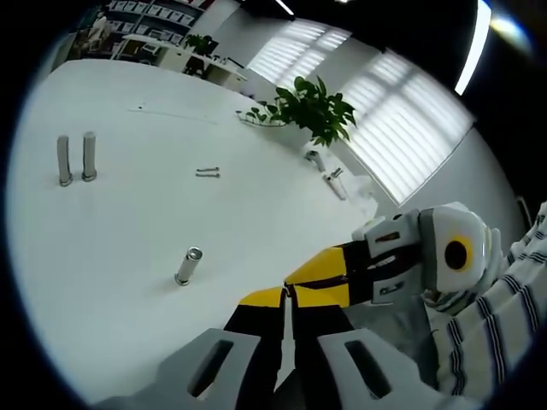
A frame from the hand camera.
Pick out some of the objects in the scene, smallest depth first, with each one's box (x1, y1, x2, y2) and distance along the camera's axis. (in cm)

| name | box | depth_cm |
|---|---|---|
| silver metal cylinder | [174, 247, 203, 286] | 13.5 |
| green potted plant | [237, 77, 356, 147] | 66.7 |

